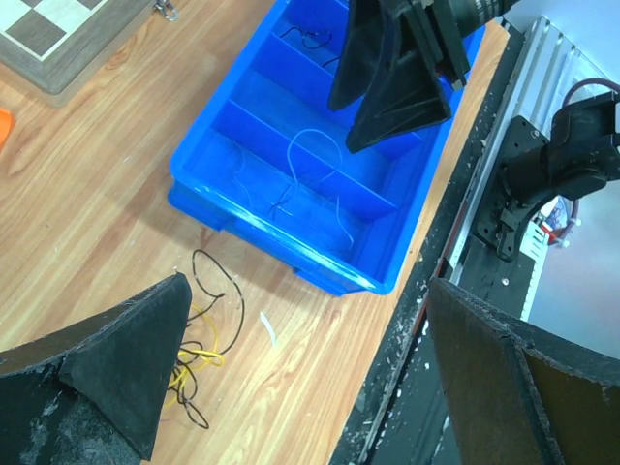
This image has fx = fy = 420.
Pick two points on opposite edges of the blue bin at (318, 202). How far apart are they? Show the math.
Real span ≈ 19.8 cm
Opposite edges: (221, 83), (425, 196)
Apparent span = sqrt((425 - 221)^2 + (196 - 83)^2) = 233 px
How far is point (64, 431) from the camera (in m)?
0.073
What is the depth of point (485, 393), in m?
0.100
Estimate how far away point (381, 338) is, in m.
0.427
